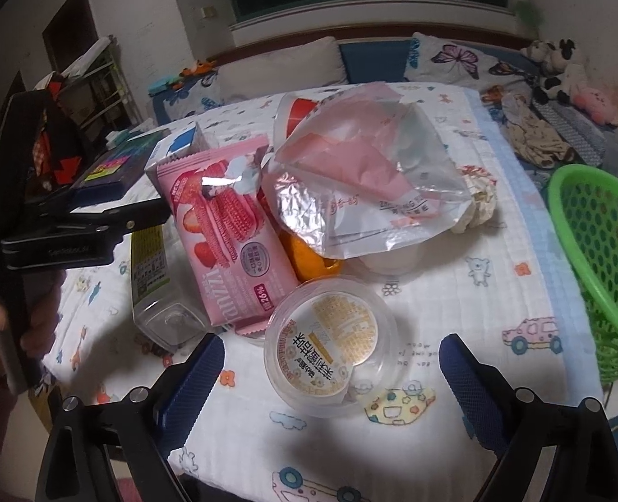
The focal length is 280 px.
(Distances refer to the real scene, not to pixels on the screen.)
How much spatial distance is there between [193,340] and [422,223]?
17.6cm

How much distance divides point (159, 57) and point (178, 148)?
1.866 m

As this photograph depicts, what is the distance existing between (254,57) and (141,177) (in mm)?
995

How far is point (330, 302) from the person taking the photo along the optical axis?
5.13 inches

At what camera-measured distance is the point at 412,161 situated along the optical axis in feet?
0.491

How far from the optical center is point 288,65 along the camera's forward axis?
103.6 centimetres

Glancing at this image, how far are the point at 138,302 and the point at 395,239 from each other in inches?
6.48

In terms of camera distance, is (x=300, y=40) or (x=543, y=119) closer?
(x=543, y=119)

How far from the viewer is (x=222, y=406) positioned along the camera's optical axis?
150mm

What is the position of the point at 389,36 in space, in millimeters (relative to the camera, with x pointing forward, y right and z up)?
(1129, 408, 1176)

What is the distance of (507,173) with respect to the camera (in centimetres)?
23.7

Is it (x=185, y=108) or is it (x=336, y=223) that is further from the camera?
(x=185, y=108)

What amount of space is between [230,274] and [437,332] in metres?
0.131

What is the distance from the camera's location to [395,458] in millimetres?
111

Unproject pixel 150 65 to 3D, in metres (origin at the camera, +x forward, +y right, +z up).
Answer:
(1.320, -1.085, 1.237)

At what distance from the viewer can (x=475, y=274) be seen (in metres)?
0.174

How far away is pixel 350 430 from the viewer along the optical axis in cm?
12.7

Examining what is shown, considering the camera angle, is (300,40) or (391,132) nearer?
(391,132)

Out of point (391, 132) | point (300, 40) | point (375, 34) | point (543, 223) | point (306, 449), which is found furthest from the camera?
point (300, 40)

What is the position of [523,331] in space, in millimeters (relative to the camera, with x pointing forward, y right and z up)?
(135, 138, -52)

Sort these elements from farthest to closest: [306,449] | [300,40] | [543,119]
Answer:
1. [300,40]
2. [543,119]
3. [306,449]

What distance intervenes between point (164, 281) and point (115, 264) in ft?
0.636

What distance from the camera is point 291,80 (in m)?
1.069
